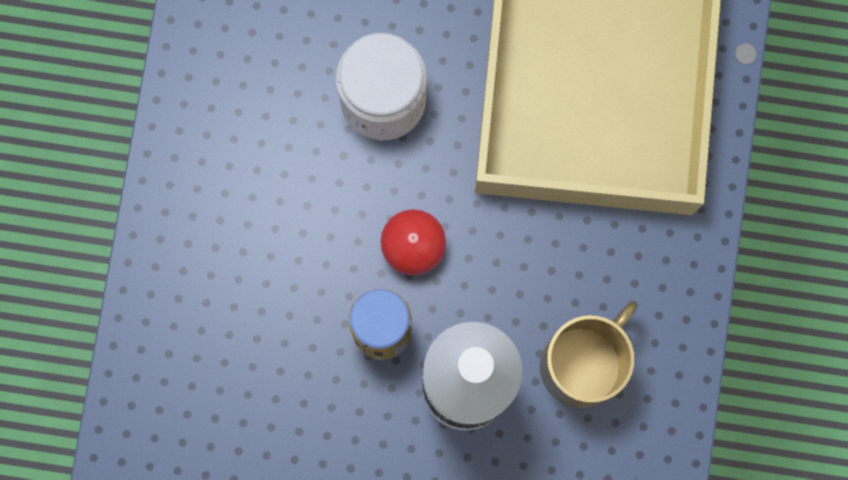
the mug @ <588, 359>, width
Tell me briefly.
The mug @ <588, 359> is approximately 0.09 m in width.
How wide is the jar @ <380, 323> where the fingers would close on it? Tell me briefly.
Width-wise, the jar @ <380, 323> comes in at 0.06 m.
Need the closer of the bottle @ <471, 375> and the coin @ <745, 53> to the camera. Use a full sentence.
Of the bottle @ <471, 375> and the coin @ <745, 53>, the one in front from the camera's view is the bottle.
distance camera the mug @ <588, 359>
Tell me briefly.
The depth at the mug @ <588, 359> is 1.88 m.
